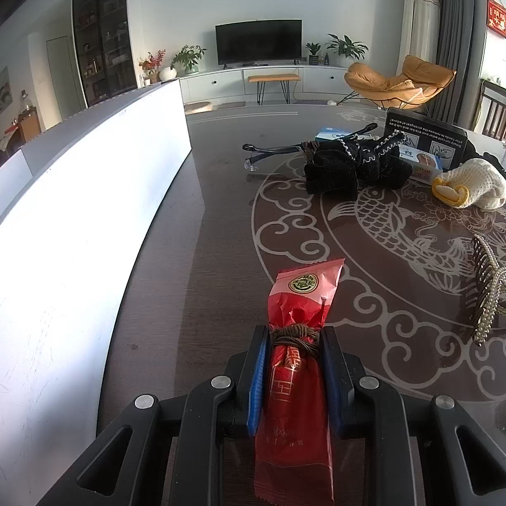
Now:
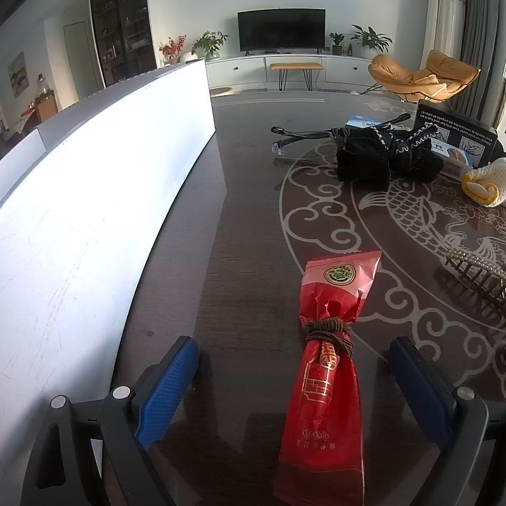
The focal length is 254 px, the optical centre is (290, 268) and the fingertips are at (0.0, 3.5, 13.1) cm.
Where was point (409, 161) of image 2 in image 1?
[376, 169]
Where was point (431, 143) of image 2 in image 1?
[399, 150]
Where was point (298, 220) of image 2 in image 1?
[269, 234]
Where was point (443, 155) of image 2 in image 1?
[411, 160]
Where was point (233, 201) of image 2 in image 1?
[209, 218]
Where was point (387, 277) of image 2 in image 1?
[355, 284]
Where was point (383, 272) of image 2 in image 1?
[350, 279]
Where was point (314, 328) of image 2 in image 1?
[279, 334]
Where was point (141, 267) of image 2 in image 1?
[124, 284]
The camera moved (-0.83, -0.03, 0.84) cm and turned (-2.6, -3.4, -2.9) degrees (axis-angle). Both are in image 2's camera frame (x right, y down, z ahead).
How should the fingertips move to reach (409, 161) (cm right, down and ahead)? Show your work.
In image 1: (376, 169)
Lens distortion: too large to triangulate
Depth by eye ≈ 17.3 cm
Right of the camera ≈ 9.5 cm
Down from the camera ≈ -8.5 cm
From the fingertips = (right, down, depth) − fingertips = (9.5, -8.5, 17.3) − (0.0, 3.5, 13.1) = (9.5, -12.0, 4.2) cm
Is that point where the fingertips would close? no
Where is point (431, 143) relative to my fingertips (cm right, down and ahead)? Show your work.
In image 1: (399, 150)
Lens distortion: too large to triangulate
Depth by eye ≈ 18.0 cm
Right of the camera ≈ 12.5 cm
Down from the camera ≈ -11.1 cm
From the fingertips = (right, down, depth) − fingertips = (12.5, -11.1, 18.0) − (0.0, 3.5, 13.1) = (12.5, -14.6, 4.9) cm
Is that point where the fingertips would close? no
